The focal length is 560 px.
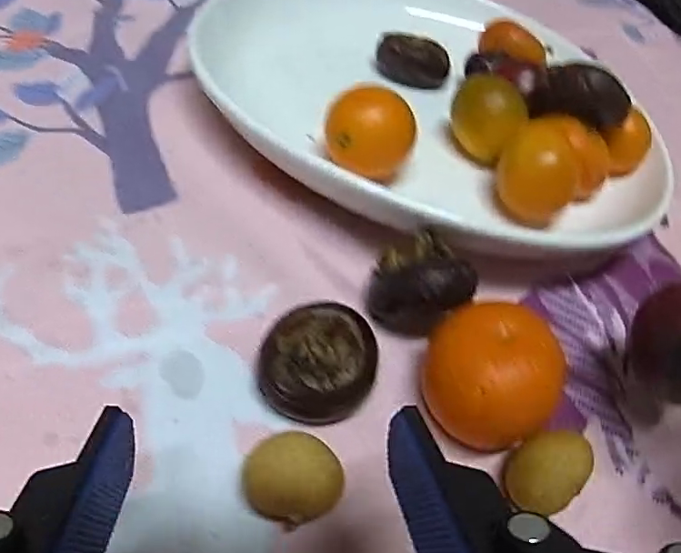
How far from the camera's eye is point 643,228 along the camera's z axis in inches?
8.07

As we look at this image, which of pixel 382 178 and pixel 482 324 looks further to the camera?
pixel 382 178

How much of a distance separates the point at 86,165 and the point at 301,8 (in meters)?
0.17

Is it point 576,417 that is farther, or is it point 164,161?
point 164,161

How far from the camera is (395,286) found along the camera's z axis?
179 millimetres

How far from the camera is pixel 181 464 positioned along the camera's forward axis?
5.90 inches

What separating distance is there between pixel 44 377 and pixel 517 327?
147 mm

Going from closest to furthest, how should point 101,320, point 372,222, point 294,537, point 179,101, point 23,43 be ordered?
1. point 294,537
2. point 101,320
3. point 372,222
4. point 179,101
5. point 23,43

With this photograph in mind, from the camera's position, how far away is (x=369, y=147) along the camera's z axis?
0.685 ft

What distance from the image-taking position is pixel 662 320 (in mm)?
157

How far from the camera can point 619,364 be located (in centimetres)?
20.5

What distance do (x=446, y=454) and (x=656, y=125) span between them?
0.30 m

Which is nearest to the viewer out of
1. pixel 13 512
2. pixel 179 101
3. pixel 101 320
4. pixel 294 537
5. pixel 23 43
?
pixel 13 512

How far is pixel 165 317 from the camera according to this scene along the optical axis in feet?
0.59

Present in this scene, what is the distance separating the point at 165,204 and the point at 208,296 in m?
0.05

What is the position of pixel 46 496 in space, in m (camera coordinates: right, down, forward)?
(-0.047, 0.036, 0.077)

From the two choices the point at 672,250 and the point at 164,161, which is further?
the point at 672,250

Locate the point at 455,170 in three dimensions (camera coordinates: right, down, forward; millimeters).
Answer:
(54, -48, 251)

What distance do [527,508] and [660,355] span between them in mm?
63

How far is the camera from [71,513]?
7.5cm

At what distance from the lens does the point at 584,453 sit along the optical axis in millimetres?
152

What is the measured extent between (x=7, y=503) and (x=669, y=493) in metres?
0.22

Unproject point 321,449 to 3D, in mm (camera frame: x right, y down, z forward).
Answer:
(-4, 46, 144)
